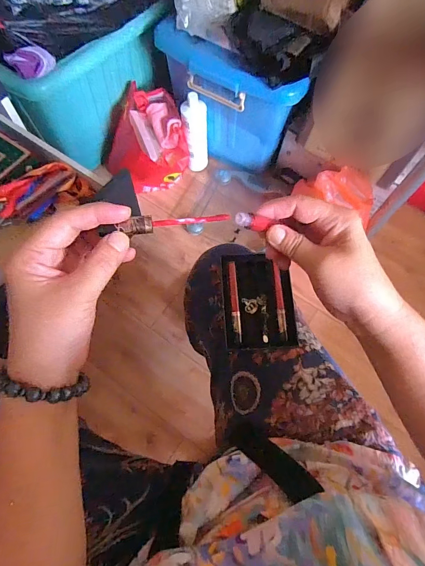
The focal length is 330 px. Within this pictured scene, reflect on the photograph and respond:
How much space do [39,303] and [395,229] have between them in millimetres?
1099

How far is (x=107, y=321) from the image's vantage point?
89.9cm

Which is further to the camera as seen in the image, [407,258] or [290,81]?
[407,258]

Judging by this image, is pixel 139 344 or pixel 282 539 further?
pixel 139 344

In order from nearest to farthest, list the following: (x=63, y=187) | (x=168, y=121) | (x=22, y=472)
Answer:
(x=22, y=472) < (x=63, y=187) < (x=168, y=121)

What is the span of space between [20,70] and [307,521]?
3.046 feet

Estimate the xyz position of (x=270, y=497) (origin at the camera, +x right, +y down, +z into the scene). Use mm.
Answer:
(55, 204, 315)

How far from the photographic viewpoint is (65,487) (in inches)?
9.76

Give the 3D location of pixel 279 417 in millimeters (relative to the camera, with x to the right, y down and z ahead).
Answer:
(80, 159, 392)

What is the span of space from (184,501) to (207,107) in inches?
36.91

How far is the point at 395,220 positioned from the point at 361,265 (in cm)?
92.8

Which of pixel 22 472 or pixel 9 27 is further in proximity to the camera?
pixel 9 27

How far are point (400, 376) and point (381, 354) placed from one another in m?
0.024

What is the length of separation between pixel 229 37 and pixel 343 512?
92.3 centimetres

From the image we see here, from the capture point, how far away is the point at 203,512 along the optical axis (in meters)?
0.327

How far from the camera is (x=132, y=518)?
386 mm

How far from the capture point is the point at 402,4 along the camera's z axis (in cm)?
72.6

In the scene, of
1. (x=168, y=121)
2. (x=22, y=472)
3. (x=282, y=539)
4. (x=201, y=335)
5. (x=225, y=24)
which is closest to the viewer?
(x=22, y=472)

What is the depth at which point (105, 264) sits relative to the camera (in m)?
0.228

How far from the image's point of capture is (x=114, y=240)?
23.6 cm

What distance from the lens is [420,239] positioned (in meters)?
1.050

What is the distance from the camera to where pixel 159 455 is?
0.785 m

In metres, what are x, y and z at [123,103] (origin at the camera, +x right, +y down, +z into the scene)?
(-0.265, -0.535, 0.983)
